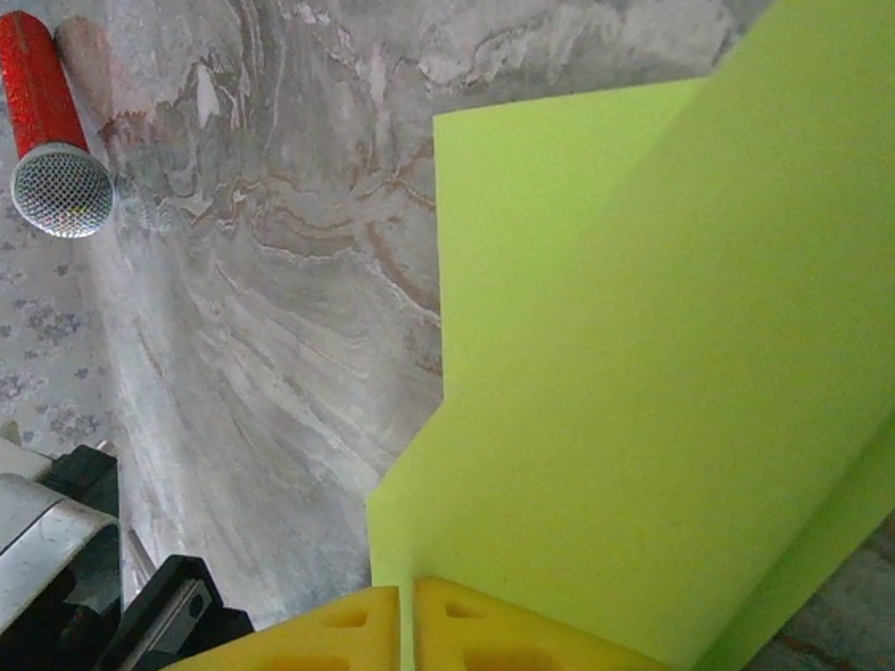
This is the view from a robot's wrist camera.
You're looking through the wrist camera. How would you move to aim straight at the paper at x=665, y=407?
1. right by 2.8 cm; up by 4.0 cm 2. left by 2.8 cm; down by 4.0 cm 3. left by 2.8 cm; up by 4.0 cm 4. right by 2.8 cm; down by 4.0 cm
1
